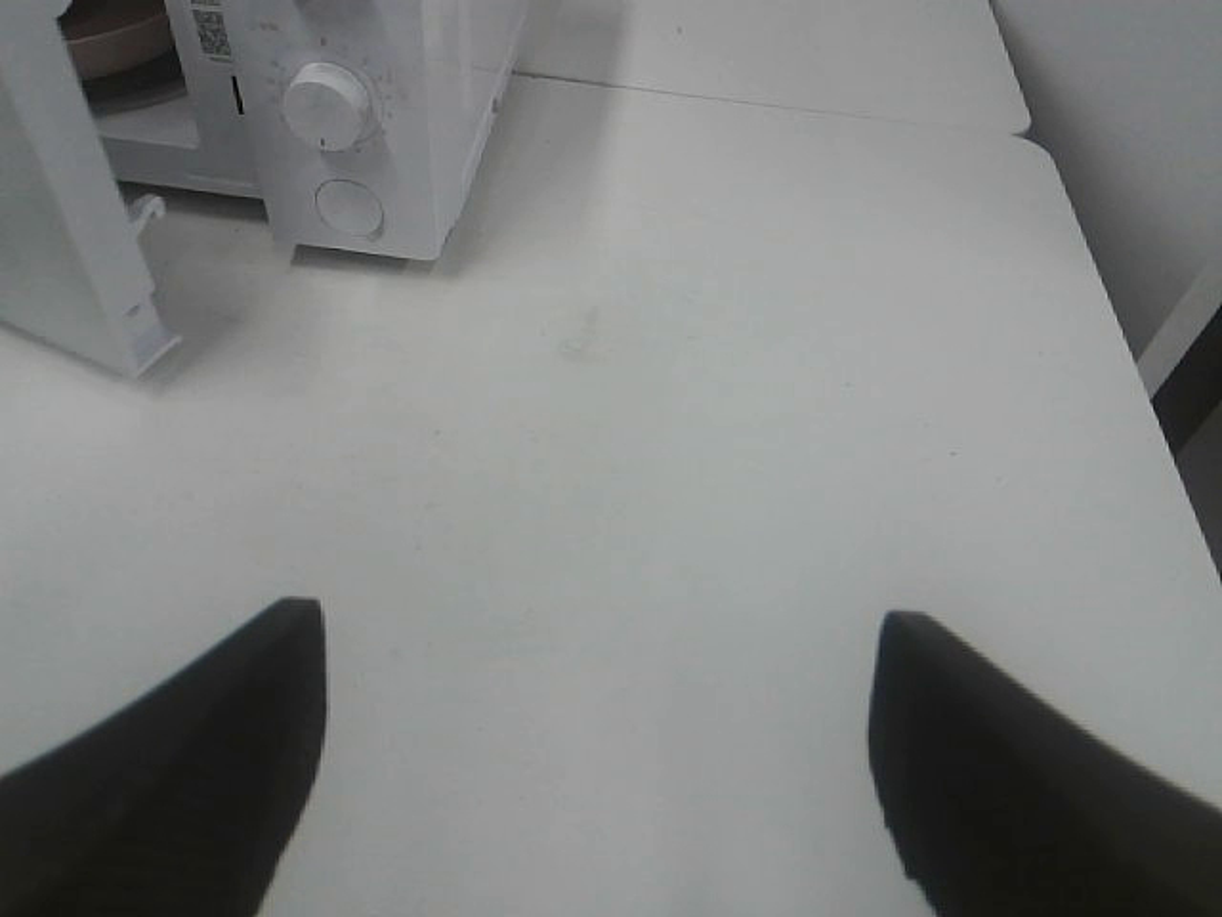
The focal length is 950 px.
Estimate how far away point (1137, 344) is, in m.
0.608
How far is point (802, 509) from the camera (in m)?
0.436
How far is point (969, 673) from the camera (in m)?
0.104
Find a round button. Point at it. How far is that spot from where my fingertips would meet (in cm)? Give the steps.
Where the fingertips would meet: at (613, 671), depth ≈ 12.0 cm
Round button: at (329, 106), depth ≈ 43.9 cm
Ahead = object depth - fingertip depth = 43.9 - 12.0 = 31.9 cm
Right of the fingertips ≈ -12.9 cm
Down from the fingertips ≈ -17.6 cm
Straight-line distance = √(ahead² + right² + down²) = √(31.9² + (-12.9)² + (-17.6)²) = 38.6 cm
